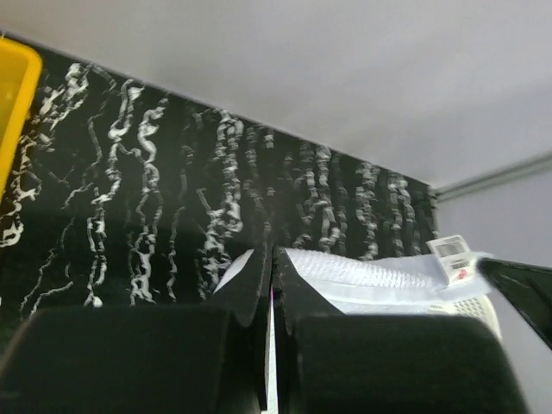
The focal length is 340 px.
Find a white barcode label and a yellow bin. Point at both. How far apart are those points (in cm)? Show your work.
White barcode label: pixel (453, 252), depth ~ 30.9 cm
Yellow bin: pixel (20, 60), depth ~ 38.0 cm
Offset in the image plane ~ 50.2 cm
Depth offset = 38.0 - 30.9 = 7.1 cm
Total distance = sqrt(offset in the image plane**2 + depth offset**2) = sqrt(50.2**2 + 7.1**2) = 50.7 cm
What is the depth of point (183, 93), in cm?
55.1
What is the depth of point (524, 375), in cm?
70.2
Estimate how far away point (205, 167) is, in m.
0.54
